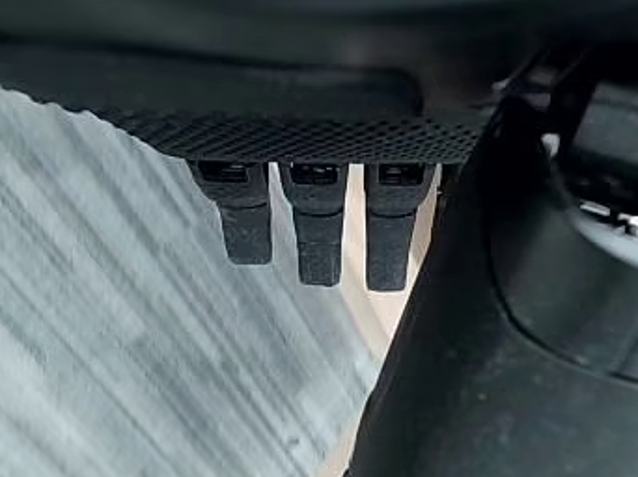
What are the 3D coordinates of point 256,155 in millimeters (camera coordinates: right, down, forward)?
(-11, -14, 101)

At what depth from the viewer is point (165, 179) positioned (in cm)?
67.9

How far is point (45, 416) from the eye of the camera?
0.626 meters

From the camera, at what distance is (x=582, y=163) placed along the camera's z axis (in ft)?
0.171

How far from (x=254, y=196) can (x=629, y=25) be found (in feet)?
0.363

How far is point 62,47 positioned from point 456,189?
0.040 m

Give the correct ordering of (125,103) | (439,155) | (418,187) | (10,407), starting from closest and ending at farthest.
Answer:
(125,103)
(439,155)
(418,187)
(10,407)

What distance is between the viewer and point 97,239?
2.106 feet

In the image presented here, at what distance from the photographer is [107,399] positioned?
659 millimetres

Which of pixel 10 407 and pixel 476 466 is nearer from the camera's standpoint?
pixel 476 466

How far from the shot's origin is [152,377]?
0.685 meters

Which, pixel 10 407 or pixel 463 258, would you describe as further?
pixel 10 407

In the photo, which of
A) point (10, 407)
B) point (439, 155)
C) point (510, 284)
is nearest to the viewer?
point (510, 284)

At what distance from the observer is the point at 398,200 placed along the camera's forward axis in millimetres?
138

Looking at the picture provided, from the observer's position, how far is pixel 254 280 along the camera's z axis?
2.481 feet

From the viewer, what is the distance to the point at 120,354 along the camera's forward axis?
66.3 cm

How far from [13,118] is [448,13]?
629 millimetres

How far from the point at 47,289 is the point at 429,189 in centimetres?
57.7

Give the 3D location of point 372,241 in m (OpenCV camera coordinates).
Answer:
(0.015, 0.001, 0.160)

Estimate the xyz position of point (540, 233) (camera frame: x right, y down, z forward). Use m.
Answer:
(0.019, 0.000, 0.046)

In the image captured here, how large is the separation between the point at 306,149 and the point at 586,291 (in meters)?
0.060

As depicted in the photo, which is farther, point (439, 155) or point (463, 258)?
point (439, 155)

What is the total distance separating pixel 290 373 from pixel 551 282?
0.778 m
